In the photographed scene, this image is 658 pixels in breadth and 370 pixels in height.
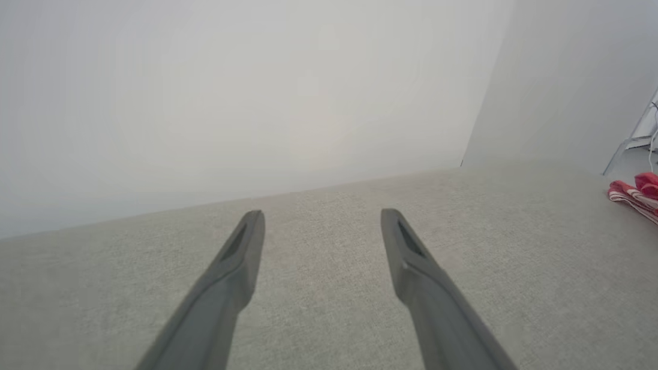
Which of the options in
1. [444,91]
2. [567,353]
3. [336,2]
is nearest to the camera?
[567,353]

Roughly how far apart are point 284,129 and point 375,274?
32.9 centimetres

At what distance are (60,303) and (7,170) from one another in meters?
0.297

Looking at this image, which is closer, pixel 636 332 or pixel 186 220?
pixel 636 332

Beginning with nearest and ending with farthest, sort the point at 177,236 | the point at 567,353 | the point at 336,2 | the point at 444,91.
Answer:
1. the point at 567,353
2. the point at 177,236
3. the point at 336,2
4. the point at 444,91

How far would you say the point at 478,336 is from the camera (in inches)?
2.44

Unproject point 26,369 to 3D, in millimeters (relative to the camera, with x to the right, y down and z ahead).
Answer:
(-206, 127, 191)

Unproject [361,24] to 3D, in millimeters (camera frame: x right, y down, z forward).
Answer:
(53, -267, 473)

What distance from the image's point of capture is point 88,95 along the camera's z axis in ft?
1.245

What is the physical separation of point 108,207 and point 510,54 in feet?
2.779

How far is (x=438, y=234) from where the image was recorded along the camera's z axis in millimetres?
313

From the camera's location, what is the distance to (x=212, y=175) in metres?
0.505

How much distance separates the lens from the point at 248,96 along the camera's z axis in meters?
0.461

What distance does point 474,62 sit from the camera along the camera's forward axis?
23.92 inches

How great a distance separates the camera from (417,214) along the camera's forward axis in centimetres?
34.1

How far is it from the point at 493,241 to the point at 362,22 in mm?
386

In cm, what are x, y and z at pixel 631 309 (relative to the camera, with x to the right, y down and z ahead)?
(26.4, 10.9, 24.9)

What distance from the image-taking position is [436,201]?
1.205 feet

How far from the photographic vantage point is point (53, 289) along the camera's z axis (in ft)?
0.815

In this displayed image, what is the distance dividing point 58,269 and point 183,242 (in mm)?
113

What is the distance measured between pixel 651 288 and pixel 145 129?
629 mm

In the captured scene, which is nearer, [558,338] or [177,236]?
[558,338]
